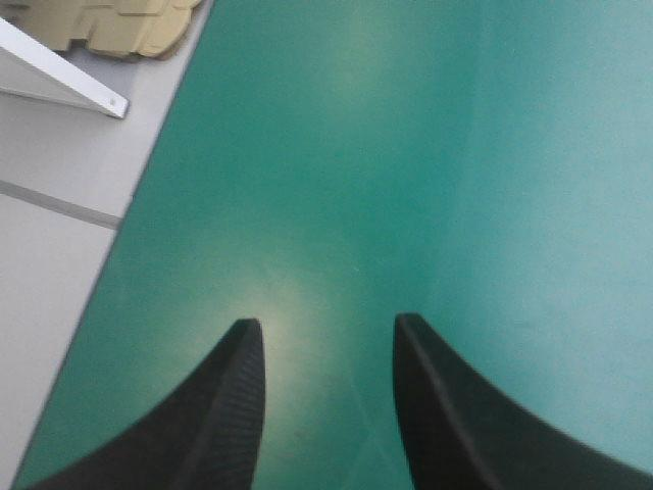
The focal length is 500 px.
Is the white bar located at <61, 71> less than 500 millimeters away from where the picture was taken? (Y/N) Y
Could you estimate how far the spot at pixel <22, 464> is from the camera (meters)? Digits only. 0.303
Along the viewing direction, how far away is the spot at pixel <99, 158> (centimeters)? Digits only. 33.8
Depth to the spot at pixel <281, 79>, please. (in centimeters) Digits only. 31.5
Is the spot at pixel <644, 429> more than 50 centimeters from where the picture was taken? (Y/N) N
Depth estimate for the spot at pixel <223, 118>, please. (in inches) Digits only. 12.6
